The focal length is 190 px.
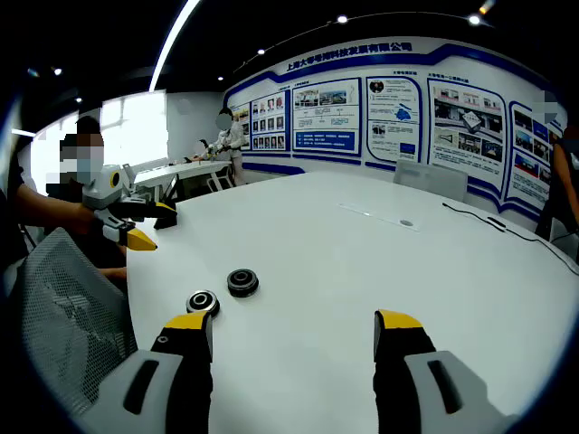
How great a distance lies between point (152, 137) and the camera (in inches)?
111.24

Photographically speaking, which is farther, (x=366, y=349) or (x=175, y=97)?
(x=175, y=97)

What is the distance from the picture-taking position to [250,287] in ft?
0.770

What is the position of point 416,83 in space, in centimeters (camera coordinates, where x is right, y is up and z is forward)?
(131.5, 150.5, 130.1)

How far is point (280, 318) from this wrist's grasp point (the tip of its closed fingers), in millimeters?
98

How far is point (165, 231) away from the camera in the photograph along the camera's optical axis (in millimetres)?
421

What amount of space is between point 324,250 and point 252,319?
18.8 centimetres

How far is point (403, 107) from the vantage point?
1.544 meters

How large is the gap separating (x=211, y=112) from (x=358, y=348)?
4830 millimetres

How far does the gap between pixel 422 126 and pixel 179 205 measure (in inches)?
86.73

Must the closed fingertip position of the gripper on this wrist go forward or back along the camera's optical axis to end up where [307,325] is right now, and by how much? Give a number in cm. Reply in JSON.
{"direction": "forward", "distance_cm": 7.1}

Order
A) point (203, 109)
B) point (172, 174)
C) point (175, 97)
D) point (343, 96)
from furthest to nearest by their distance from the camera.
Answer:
point (203, 109), point (175, 97), point (343, 96), point (172, 174)

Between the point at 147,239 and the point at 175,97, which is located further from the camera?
the point at 175,97

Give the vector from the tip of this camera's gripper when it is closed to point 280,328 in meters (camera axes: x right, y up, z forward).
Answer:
(-0.019, -0.056, 0.067)

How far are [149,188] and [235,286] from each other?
2.030m

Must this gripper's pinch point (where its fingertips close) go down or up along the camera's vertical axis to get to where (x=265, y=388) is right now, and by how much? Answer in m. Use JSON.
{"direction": "down", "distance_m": 0.087}

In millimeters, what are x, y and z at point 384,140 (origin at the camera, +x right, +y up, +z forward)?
(1037, 960, 1870)

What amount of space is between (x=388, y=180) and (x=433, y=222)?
1.772m

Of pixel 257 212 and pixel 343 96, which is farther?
pixel 343 96

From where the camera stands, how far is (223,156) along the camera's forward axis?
228.3 cm

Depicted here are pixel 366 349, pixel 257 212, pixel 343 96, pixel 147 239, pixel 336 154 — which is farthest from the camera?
pixel 336 154

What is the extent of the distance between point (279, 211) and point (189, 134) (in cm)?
413.8

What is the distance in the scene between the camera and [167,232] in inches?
16.14

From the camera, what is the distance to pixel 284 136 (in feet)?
9.503

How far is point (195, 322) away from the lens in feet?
0.394

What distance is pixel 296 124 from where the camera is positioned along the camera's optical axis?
2.652 meters

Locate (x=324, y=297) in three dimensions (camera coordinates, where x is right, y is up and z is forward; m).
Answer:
(0.041, -0.097, 0.239)
